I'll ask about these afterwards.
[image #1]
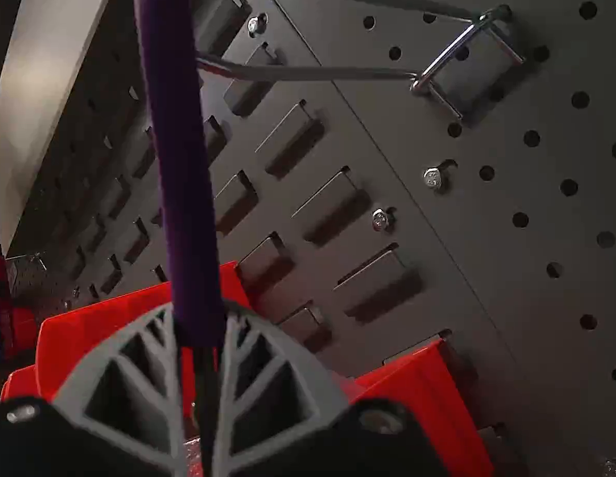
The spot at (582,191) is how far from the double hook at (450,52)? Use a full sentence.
From the double hook at (450,52) to the spot at (582,191) it is 7.9 centimetres.

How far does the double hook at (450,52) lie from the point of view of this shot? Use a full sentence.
The double hook at (450,52) has a depth from the camera of 22.3 centimetres.

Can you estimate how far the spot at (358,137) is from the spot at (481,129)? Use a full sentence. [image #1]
As the crow flies, the spot at (481,129) to the spot at (358,137) is 6.8 centimetres.

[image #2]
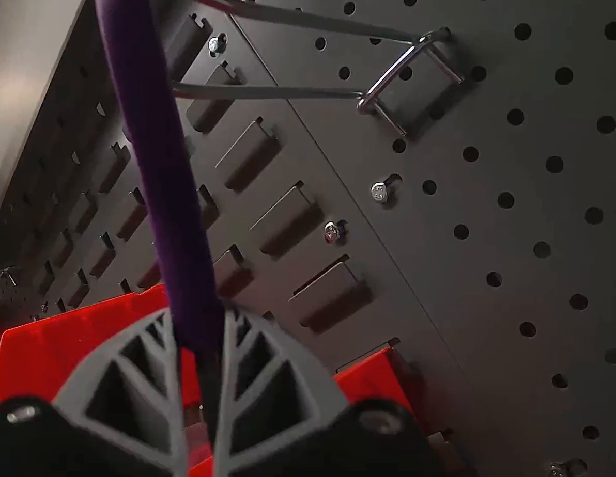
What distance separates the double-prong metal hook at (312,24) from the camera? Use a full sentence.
The double-prong metal hook at (312,24) sits 16.6 centimetres from the camera.

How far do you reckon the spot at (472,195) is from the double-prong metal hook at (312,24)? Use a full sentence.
A straight line from the spot at (472,195) to the double-prong metal hook at (312,24) would be 11.6 centimetres long.

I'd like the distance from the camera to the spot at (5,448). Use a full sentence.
The distance between the lens and the spot at (5,448) is 6.8 centimetres.

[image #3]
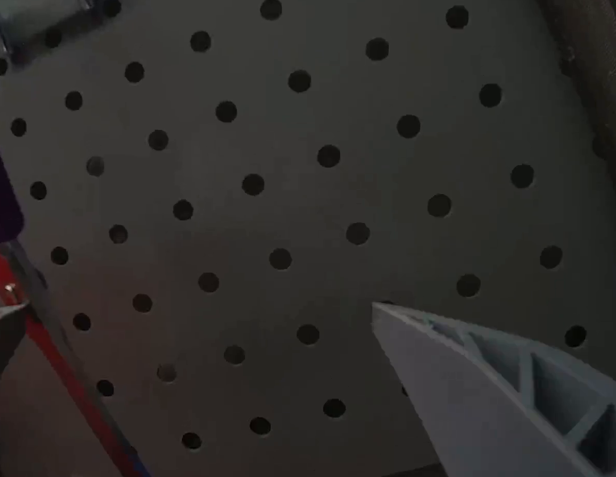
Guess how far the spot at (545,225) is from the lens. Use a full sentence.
From the viewpoint of this photo, the spot at (545,225) is 15.7 centimetres away.

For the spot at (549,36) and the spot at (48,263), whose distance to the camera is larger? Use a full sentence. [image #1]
Comparing how far the spot at (549,36) and the spot at (48,263) are from the camera, the farther is the spot at (48,263).

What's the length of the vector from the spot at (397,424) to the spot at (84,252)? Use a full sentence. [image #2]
The spot at (397,424) and the spot at (84,252) sit about 46.9 centimetres from each other.

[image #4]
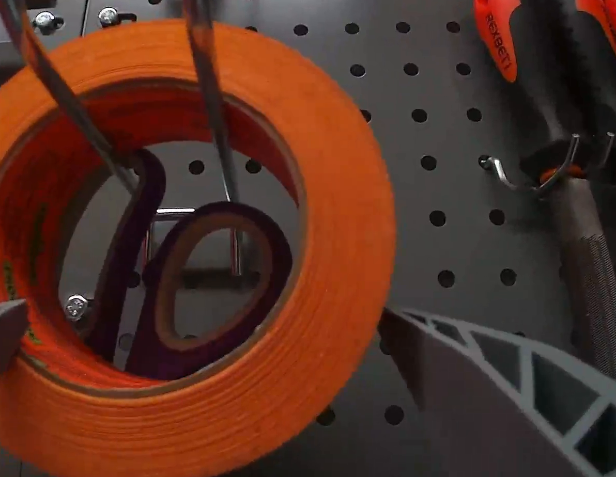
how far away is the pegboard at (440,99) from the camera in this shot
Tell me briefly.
The scene depth at the pegboard at (440,99) is 23.8 centimetres.

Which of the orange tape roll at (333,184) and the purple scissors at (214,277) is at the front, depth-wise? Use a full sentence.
In this photo, of the orange tape roll at (333,184) and the purple scissors at (214,277), the one closer to the camera is the orange tape roll.

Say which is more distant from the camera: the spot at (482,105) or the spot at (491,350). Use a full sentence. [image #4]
Given the spot at (482,105) and the spot at (491,350), the farther one from the lens is the spot at (482,105).

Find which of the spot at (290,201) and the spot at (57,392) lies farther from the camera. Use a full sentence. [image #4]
Measured from the camera, the farther of the spot at (290,201) and the spot at (57,392) is the spot at (290,201).

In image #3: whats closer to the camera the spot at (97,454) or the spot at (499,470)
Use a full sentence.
When the spot at (97,454) and the spot at (499,470) are compared by distance to the camera, the closer is the spot at (499,470).

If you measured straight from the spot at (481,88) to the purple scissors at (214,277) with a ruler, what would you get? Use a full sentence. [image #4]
The distance separating the spot at (481,88) and the purple scissors at (214,277) is roughly 15.1 centimetres.

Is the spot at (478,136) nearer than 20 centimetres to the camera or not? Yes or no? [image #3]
yes

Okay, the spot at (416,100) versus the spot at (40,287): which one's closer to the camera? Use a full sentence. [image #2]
Of the spot at (416,100) and the spot at (40,287), the camera is closer to the spot at (416,100).

